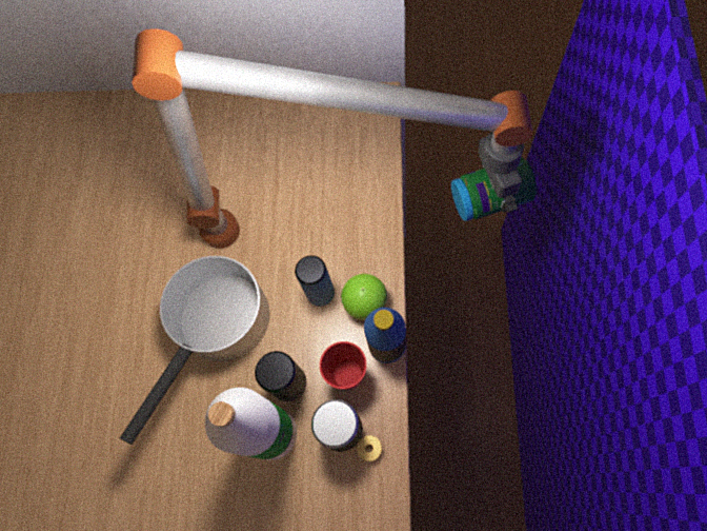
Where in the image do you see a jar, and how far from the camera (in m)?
[483, 194], 1.068 m

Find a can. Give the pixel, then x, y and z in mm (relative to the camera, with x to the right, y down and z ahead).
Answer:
(280, 376), at (-115, 175, 986)

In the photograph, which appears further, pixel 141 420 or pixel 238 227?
pixel 238 227

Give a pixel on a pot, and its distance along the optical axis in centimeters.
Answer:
(206, 321), 115.1 centimeters

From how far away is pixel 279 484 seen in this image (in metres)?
1.048

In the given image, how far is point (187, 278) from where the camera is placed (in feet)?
3.702

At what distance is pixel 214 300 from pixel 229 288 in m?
0.037

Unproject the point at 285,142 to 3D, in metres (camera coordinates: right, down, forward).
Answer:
(-0.137, -0.249, 1.271)

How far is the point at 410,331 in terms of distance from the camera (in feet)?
6.536

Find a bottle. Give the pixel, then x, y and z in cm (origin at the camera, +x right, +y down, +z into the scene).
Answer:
[249,426], at (-13.6, 21.2, 82.6)

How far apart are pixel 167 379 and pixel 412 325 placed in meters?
1.097

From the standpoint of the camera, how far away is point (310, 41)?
3.901ft

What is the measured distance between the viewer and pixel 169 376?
1021mm

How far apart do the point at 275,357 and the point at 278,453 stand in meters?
0.156

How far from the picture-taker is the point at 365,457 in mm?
1035

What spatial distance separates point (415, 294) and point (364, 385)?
38.02 inches

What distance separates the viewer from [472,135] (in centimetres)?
221.6

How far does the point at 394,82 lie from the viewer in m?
1.300

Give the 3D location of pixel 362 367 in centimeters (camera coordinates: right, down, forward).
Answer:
(1.6, 17.5, 106.7)

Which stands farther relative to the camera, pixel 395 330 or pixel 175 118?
pixel 395 330

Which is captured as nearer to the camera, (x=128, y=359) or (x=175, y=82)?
(x=175, y=82)
